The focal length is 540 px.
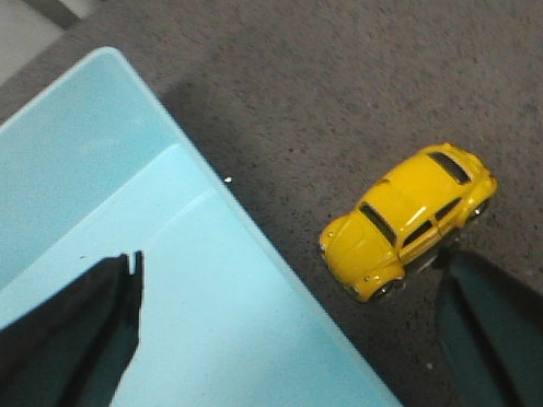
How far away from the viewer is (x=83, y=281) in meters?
0.10

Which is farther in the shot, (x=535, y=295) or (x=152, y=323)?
(x=152, y=323)

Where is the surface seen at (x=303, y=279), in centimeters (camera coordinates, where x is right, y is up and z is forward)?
(2.0, -4.6, 32.8)

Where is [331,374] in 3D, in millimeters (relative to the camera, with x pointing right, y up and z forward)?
(32, -92, 299)

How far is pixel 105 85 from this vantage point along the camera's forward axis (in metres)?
0.33

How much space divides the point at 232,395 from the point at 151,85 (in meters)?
0.25

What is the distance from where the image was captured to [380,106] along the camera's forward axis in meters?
0.36

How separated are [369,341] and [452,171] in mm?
104

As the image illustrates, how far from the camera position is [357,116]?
360mm

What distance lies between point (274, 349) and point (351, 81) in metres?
0.19

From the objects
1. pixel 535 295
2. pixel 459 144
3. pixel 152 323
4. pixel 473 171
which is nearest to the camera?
pixel 535 295

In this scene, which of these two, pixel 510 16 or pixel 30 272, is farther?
pixel 30 272

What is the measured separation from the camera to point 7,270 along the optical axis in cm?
39.1

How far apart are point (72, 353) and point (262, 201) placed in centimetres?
27.5

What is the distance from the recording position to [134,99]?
345 mm

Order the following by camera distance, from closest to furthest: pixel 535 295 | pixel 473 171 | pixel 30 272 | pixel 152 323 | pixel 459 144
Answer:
1. pixel 535 295
2. pixel 473 171
3. pixel 459 144
4. pixel 152 323
5. pixel 30 272

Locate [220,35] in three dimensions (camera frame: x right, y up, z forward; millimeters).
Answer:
(-42, 139, 435)

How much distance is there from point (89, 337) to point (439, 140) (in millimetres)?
282

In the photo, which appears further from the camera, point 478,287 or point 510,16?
point 510,16

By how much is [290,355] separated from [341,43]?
221 mm

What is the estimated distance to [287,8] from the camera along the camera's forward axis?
1.382ft

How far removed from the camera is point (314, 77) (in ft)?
1.26

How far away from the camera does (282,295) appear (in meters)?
0.33
